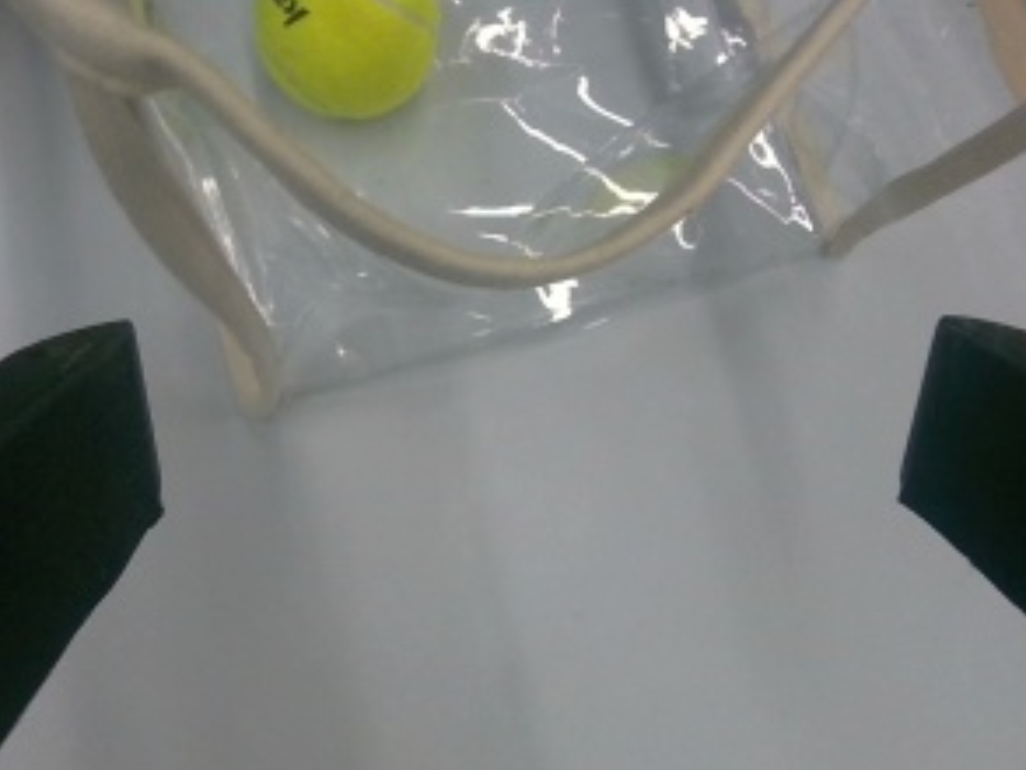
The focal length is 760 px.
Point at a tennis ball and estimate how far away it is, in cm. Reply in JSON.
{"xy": [344, 5], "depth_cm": 25.6}
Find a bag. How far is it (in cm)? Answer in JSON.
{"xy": [705, 103], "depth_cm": 32.0}
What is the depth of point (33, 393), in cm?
6.8
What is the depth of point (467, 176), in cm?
31.2
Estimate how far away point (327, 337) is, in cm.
29.8
